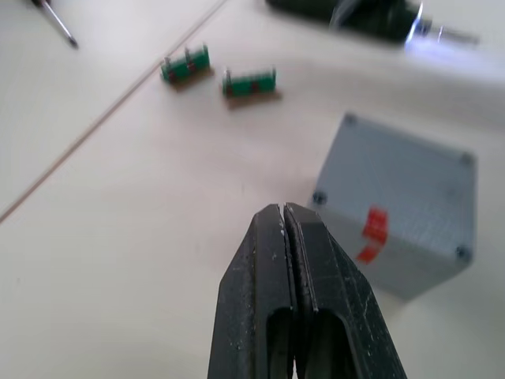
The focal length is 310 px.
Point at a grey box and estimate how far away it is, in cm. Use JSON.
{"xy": [393, 197], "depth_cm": 14.7}
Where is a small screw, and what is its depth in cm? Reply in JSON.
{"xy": [319, 197], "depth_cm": 14.5}
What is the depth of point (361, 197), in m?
0.146
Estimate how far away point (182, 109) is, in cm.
26.6
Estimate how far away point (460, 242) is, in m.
0.136
